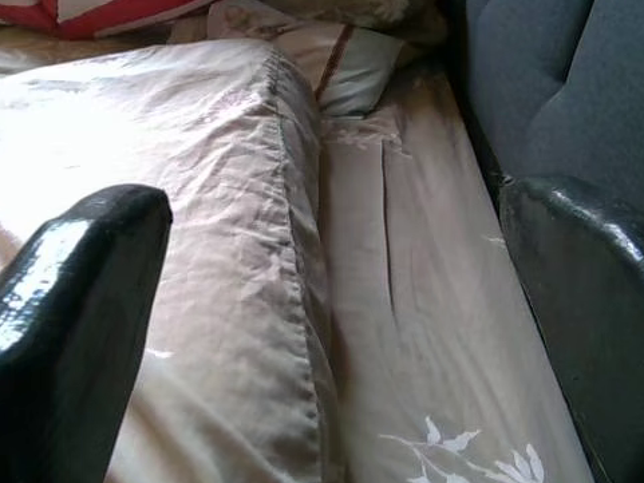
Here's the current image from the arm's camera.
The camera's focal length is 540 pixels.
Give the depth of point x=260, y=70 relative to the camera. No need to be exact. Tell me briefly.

Around 58 cm.

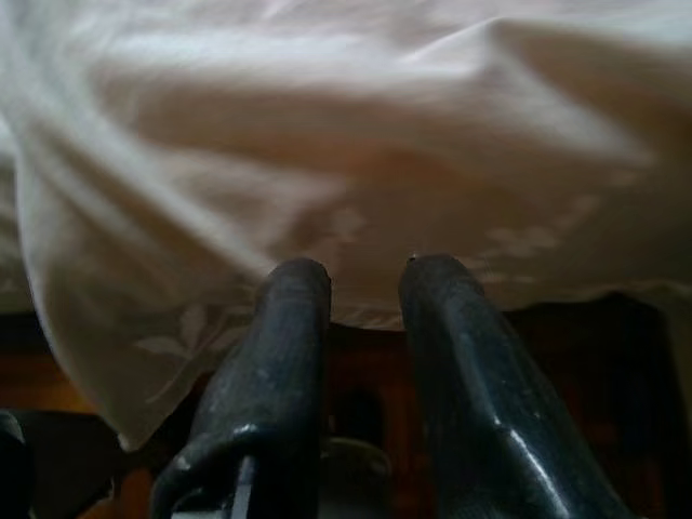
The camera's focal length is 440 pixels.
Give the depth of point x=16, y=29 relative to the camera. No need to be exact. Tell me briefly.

Around 16 cm.

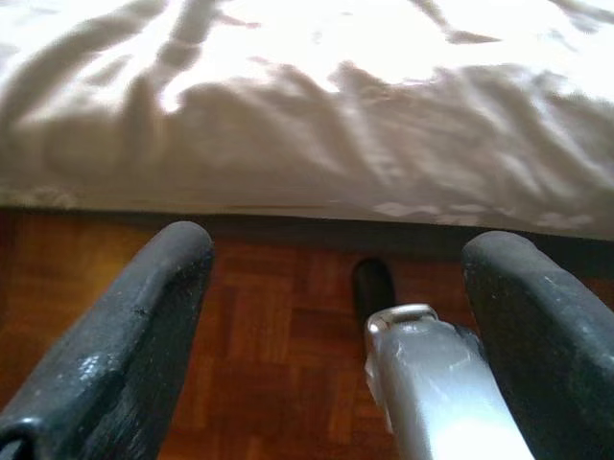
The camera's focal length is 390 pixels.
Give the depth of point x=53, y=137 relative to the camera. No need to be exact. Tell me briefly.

Around 30 cm.

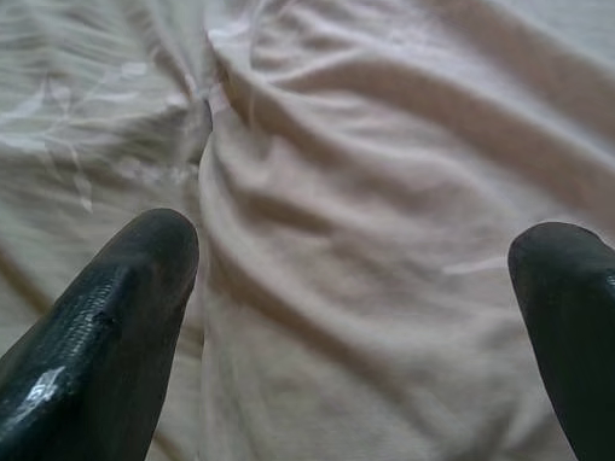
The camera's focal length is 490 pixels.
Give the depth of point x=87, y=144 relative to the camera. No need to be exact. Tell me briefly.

Around 30 cm.

